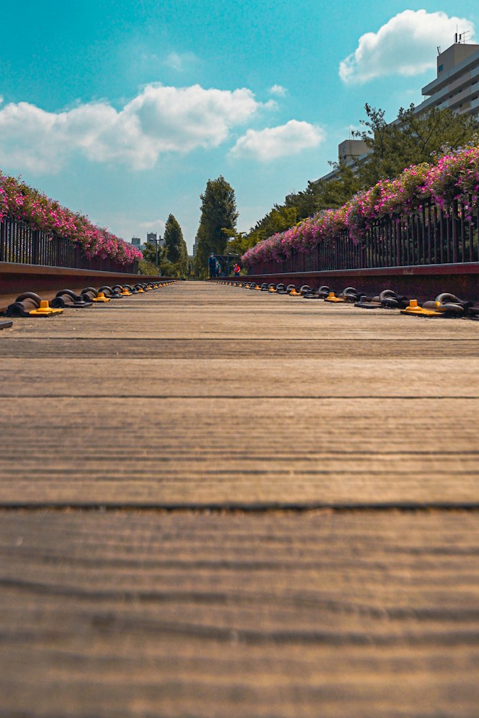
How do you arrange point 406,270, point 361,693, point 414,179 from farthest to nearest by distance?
point 414,179, point 406,270, point 361,693

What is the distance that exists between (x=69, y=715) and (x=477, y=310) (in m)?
4.06

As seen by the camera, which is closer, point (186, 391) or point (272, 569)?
point (272, 569)

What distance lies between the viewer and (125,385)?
1.35 metres

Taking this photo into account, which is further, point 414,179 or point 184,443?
point 414,179

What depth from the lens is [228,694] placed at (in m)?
0.35

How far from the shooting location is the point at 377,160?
32196 millimetres

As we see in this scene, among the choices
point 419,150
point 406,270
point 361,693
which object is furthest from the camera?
point 419,150

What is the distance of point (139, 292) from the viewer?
951cm

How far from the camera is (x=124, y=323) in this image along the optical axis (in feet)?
9.92

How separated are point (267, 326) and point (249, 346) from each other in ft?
3.04

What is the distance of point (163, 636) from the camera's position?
0.40 meters

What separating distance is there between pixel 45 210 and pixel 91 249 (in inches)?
232

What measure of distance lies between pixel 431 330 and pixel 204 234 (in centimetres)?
7627

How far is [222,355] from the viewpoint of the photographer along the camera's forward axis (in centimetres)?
194

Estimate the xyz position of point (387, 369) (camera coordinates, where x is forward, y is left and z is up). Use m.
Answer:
(1.65, -0.47, -0.03)

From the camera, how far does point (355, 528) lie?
0.59m

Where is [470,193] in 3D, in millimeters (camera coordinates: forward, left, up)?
(6292, -2793, 2009)

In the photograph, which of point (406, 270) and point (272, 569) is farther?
point (406, 270)

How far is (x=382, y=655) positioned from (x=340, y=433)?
56 cm

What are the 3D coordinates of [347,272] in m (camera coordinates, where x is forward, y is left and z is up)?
(7.98, -1.66, 1.34)

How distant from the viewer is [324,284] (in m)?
9.97

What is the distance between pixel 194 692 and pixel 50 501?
356 millimetres
